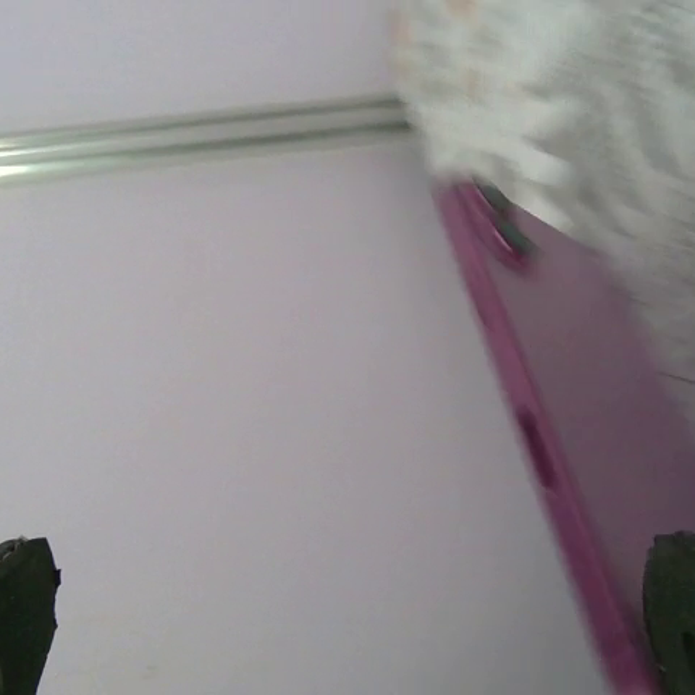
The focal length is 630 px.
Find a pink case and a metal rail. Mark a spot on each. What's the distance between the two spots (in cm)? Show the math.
Pink case: pixel (624, 478), depth ≈ 16.5 cm
Metal rail: pixel (352, 122), depth ≈ 53.7 cm
Offset in the image plane ≈ 23.5 cm
Depth offset = 53.7 − 16.5 = 37.2 cm
Straight-line distance = √(offset in the image plane² + depth offset²) = √(23.5² + 37.2²) = 44.0 cm
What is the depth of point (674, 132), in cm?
16.7
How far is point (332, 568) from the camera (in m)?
0.314
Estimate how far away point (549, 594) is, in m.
0.301
